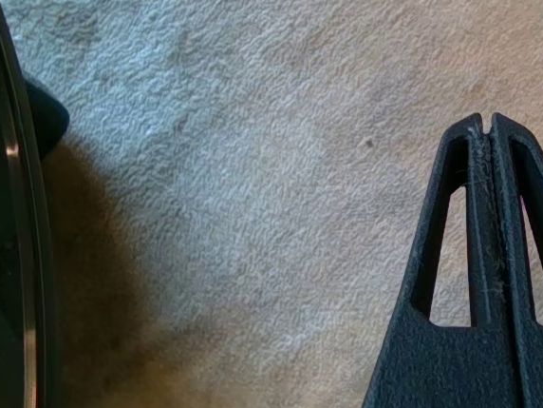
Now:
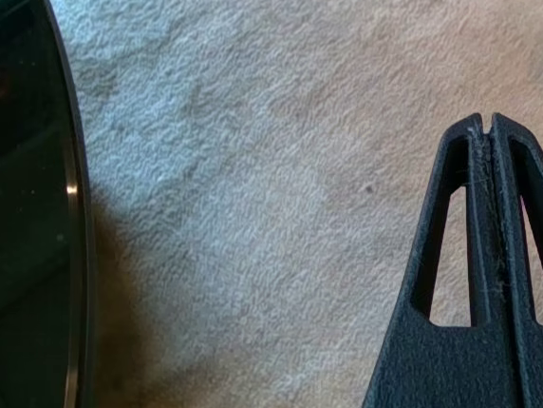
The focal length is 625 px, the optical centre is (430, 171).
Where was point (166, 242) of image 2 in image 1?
[158, 200]
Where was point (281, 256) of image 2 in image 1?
[278, 214]
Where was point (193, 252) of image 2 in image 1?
[186, 209]
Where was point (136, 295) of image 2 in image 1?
[129, 254]
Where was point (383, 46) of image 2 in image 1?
out of view
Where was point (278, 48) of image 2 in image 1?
out of view
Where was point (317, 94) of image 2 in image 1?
[313, 41]
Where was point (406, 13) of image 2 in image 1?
out of view
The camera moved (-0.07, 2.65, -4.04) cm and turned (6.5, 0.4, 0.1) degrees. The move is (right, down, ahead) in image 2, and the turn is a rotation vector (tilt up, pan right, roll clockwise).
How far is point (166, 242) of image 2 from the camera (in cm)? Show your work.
In image 1: (158, 200)
Lens distortion: small
With the camera's turn undone = (158, 200) rotated by (-6.5, -0.4, -0.1) degrees = (150, 272)
Disparity in y = 272 - 242 = 30 px
Pixels from centre = 272 - 171 = 101 px
Depth = (focal length × move down - pixels from centre × move ahead) / disparity = (625 × 2.65 - 101 × (-4.04)) / 30 = (1656.25 - (-408.04)) / 30 = 2064.29 / 30 = 68.8 cm
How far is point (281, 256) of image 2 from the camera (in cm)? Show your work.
In image 1: (278, 214)
Lens distortion: small
With the camera's turn undone = (278, 214) rotated by (-6.5, -0.4, -0.1) degrees = (271, 287)
Disparity in y = 287 - 256 = 31 px
Pixels from centre = 287 - 171 = 116 px
Depth = (focal length × move down - pixels from centre × move ahead) / disparity = (625 × 2.65 - 116 × (-4.04)) / 31 = (1656.25 - (-468.64)) / 31 = 2124.89 / 31 = 68.5 cm
